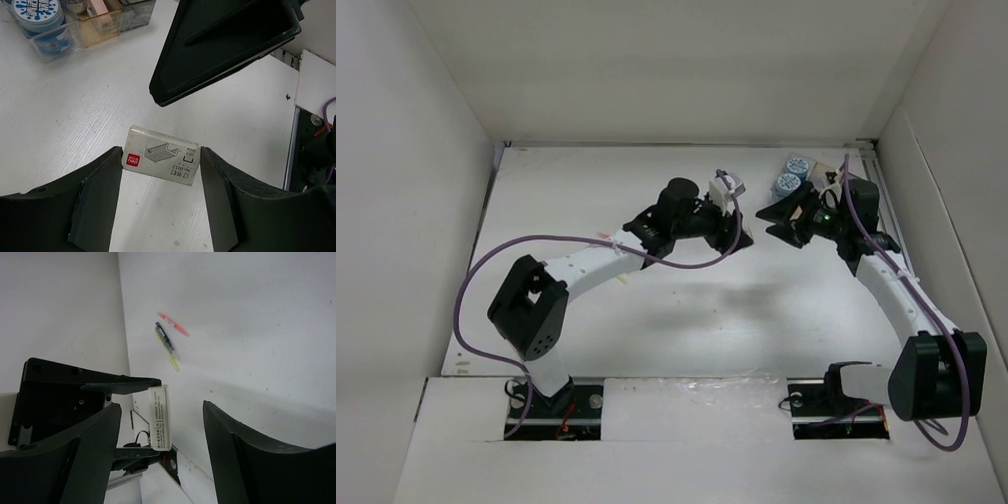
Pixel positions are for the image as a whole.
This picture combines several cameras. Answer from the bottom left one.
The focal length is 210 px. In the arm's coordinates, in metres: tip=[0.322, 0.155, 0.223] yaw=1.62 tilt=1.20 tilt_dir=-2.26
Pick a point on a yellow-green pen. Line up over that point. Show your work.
Yellow-green pen: at (170, 354)
Going straight down, the gripper lands at: (316, 378)
Error right in the image ≈ -0.340 m
Error up in the image ≈ 0.006 m
Image right, in the arm's axes = (cos(yaw), sin(yaw)) = (cos(1.62), sin(1.62)) = (-0.049, 0.999)
Image up, in the arm's axes = (-sin(yaw), cos(yaw)) = (-0.999, -0.049)
Move = error right · image right + error up · image up = -0.340 · (-0.049, 0.999) + 0.006 · (-0.999, -0.049) = (0.011, -0.340) m
Target = tip + move = (0.322, 0.155) + (0.011, -0.340) = (0.333, -0.185) m
Distance to move = √(0.011² + (-0.340)²) = 0.340 m
Already lined up (within 0.02 m)? 0.340 ≥ 0.02, so no
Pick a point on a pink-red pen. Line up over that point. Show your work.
Pink-red pen: at (173, 324)
Going straight down, the gripper lands at: (316, 378)
Error right in the image ≈ -0.321 m
Error up in the image ≈ 0.079 m
Image right, in the arm's axes = (cos(yaw), sin(yaw)) = (cos(1.62), sin(1.62)) = (-0.049, 0.999)
Image up, in the arm's axes = (-sin(yaw), cos(yaw)) = (-0.999, -0.049)
Move = error right · image right + error up · image up = -0.321 · (-0.049, 0.999) + 0.079 · (-0.999, -0.049) = (-0.063, -0.325) m
Target = tip + move = (0.322, 0.155) + (-0.063, -0.325) = (0.259, -0.170) m
Distance to move = √((-0.063)² + (-0.325)²) = 0.331 m
Already lined up (within 0.02 m)? 0.331 ≥ 0.02, so no
